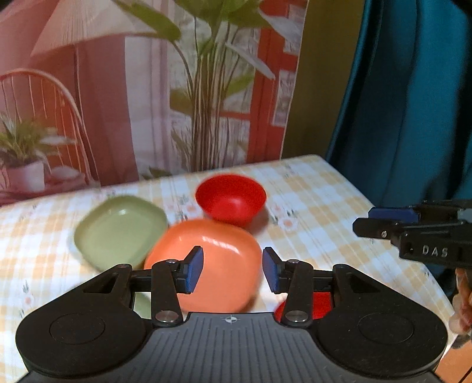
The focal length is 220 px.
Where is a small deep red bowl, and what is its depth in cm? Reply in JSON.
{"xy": [232, 198], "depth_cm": 41.7}
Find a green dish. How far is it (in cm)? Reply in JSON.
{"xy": [120, 230], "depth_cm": 33.9}
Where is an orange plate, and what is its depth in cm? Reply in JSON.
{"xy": [230, 278], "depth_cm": 29.7}
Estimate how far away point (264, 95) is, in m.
0.49
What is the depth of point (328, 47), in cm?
48.4
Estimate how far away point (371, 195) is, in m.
0.47
